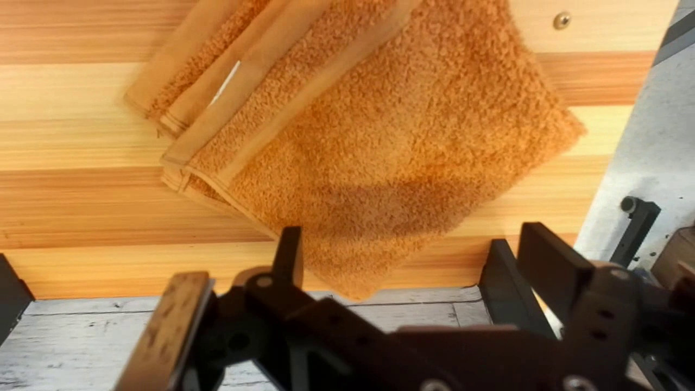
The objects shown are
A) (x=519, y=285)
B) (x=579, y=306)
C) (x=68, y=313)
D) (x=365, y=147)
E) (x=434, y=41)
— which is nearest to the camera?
(x=579, y=306)

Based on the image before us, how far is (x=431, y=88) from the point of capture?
19.2cm

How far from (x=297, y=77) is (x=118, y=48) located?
8.6cm

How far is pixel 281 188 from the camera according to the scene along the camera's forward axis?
0.734ft

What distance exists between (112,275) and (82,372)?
6.2cm

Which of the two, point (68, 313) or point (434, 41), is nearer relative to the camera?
point (434, 41)

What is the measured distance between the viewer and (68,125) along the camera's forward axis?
211mm

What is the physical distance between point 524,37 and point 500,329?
0.150 m

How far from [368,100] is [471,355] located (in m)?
0.135

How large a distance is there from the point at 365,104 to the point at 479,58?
5.7 cm

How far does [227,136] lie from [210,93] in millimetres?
23

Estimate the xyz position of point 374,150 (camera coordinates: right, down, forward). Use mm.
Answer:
(14, -24, 207)

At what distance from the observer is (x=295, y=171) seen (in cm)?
21.9

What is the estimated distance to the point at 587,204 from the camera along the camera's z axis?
0.251 metres

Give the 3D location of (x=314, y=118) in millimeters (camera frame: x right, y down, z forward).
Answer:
(-16, -40, 202)

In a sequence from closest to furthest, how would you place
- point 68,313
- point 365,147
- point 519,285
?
1. point 365,147
2. point 519,285
3. point 68,313

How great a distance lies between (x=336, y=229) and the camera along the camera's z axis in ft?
0.765

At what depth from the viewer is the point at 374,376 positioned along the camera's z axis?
7.2cm

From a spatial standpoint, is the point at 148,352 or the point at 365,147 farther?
the point at 365,147

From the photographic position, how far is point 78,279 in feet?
0.901

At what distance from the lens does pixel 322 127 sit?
0.203 meters

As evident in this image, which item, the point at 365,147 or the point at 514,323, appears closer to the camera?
the point at 365,147

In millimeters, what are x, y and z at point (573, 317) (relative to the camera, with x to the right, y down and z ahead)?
(51, 27, 90)
